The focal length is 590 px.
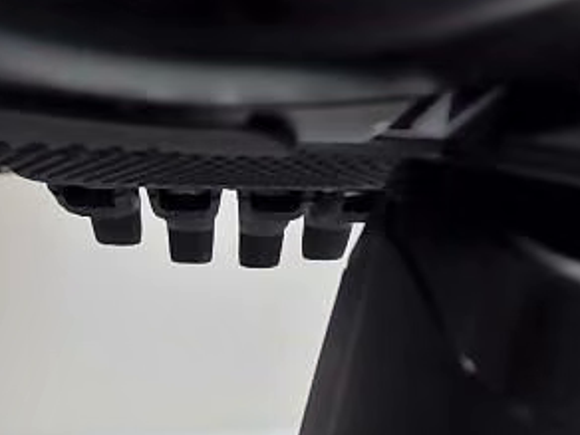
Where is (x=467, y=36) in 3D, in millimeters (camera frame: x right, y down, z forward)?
(14, -14, 51)

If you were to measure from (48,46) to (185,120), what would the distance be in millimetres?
13

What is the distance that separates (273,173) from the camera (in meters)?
0.073

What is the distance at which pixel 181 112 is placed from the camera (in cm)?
5.6

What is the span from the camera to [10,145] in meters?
0.067

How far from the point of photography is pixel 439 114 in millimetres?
58

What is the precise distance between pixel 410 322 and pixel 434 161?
0.64 inches

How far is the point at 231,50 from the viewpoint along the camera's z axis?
0.051m

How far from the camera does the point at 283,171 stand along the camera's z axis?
7.2cm

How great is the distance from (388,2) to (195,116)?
0.019 m

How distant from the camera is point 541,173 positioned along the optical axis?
0.055 meters

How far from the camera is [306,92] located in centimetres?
5.4

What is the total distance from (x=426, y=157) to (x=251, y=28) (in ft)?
0.073

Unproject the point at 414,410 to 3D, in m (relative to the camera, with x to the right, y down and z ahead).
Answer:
(0.011, 0.017, 0.053)

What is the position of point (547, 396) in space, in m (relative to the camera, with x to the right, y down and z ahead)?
(0.020, 0.014, 0.048)

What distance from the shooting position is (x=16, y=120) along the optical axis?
0.058 meters
